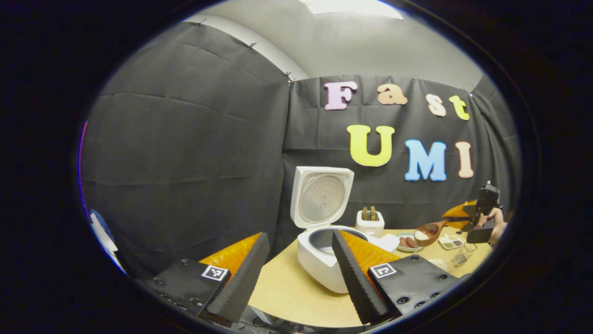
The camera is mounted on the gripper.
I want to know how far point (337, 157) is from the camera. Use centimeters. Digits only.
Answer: 104.8
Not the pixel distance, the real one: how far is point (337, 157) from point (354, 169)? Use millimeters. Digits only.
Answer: 156
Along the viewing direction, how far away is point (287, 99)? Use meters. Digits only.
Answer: 1.329
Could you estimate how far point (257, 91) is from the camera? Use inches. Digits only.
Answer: 37.6
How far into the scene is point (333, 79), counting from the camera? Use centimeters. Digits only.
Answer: 116.0
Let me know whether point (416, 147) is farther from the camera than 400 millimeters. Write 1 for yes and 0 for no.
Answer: 1
